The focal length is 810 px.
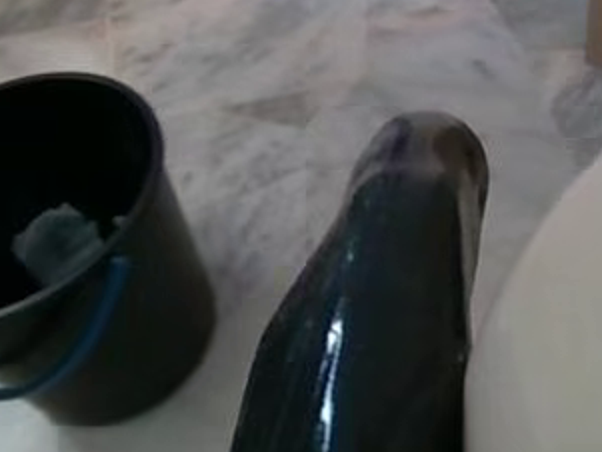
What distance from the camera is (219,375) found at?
3.103ft

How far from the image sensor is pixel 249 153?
44.58 inches

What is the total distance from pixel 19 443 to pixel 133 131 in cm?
36.9

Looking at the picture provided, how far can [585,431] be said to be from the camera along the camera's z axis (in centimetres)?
8.1

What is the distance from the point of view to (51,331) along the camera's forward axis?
29.58 inches

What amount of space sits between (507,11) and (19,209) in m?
0.73

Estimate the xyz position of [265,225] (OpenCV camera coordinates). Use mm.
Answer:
(-44, -3, 1049)

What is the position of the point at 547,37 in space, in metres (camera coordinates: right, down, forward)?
(0.362, -0.279, 1.136)

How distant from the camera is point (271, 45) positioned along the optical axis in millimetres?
1259

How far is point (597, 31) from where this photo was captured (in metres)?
1.03

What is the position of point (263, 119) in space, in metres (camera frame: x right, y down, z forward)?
(-0.053, -0.154, 1.164)

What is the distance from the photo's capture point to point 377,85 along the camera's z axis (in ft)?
3.79

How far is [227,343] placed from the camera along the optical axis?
3.164 ft

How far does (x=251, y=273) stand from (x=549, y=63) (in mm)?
511

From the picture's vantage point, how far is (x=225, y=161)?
113.2 cm
